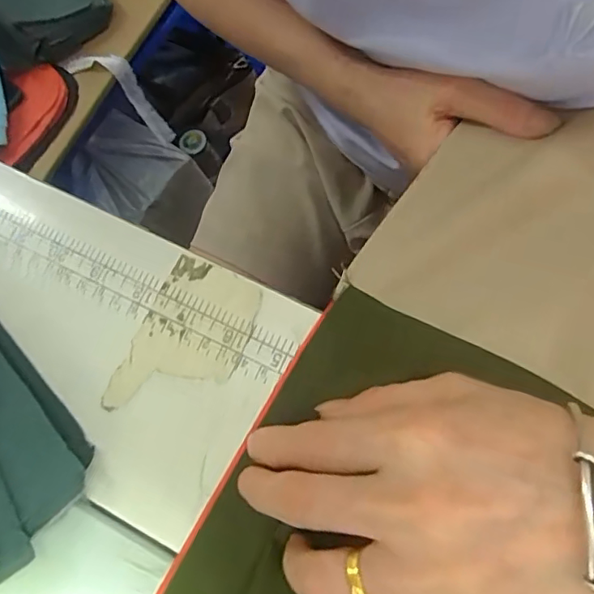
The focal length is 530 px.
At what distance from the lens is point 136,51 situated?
0.59 m

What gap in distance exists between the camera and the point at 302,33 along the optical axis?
343 millimetres

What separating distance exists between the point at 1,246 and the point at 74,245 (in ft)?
0.13

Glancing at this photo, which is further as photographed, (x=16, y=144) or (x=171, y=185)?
(x=171, y=185)

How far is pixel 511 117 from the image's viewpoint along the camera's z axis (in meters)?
0.28

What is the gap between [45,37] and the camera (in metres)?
0.55

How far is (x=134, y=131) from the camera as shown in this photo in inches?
33.38

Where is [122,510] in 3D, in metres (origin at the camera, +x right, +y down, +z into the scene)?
(-0.077, 0.093, 0.243)

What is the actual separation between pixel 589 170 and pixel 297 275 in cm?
24.9

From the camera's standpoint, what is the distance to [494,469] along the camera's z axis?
17.6cm

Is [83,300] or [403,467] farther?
[83,300]

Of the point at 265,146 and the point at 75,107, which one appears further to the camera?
the point at 75,107

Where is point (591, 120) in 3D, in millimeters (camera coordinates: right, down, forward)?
(154, -93, 273)

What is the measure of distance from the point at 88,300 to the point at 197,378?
2.73 inches

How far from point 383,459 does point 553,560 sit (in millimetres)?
57

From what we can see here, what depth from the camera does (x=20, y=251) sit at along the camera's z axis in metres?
0.28

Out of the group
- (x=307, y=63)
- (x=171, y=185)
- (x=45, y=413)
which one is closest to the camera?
(x=45, y=413)

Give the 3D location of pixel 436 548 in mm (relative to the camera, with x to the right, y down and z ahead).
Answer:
(42, 76, 171)

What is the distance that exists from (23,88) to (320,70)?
0.39 metres

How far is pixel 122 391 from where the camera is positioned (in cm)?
25.6

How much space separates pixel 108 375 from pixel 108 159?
0.63 meters

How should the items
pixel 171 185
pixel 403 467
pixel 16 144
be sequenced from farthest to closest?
pixel 171 185, pixel 16 144, pixel 403 467

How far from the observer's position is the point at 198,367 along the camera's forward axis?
25.6cm
